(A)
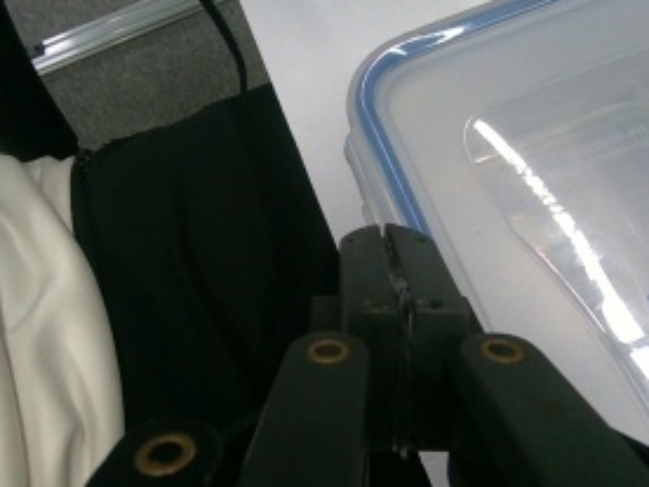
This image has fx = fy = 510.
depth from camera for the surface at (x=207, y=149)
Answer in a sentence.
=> From where the picture was taken, the surface at (x=207, y=149) is about 12.9 inches away.
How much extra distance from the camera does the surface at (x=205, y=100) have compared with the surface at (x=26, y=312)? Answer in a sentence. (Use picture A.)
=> The range offset of the surface at (x=205, y=100) beyond the surface at (x=26, y=312) is 31.2 inches.
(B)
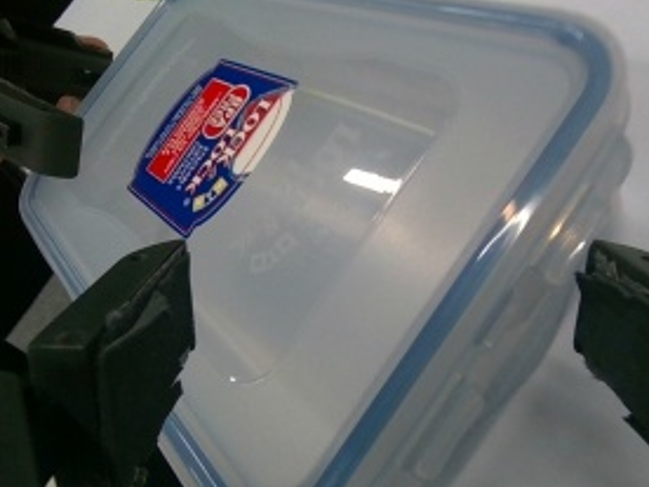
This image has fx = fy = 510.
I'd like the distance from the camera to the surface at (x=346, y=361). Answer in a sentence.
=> The camera is separated from the surface at (x=346, y=361) by 3.8 inches.
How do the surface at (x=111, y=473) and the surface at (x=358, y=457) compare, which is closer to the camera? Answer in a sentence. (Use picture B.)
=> Comparing the surface at (x=111, y=473) with the surface at (x=358, y=457), the nearer to the camera is the surface at (x=111, y=473).
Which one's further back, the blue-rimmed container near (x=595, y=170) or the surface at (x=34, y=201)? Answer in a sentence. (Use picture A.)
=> Of the pair the blue-rimmed container near (x=595, y=170) and the surface at (x=34, y=201), the one farther out is the surface at (x=34, y=201).
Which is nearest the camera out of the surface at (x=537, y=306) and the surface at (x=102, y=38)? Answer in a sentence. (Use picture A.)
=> The nearer to the camera, of the surface at (x=537, y=306) and the surface at (x=102, y=38), is the surface at (x=537, y=306).
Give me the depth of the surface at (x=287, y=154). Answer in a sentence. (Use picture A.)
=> The surface at (x=287, y=154) has a depth from the camera of 12.4 inches.
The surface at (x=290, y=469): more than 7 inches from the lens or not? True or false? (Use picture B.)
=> false
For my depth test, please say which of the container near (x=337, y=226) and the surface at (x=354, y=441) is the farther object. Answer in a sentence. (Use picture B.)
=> Comparing the surface at (x=354, y=441) and the container near (x=337, y=226), the more distant object is the container near (x=337, y=226).
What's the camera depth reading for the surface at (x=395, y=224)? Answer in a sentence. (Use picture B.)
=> The depth of the surface at (x=395, y=224) is 4.1 inches.
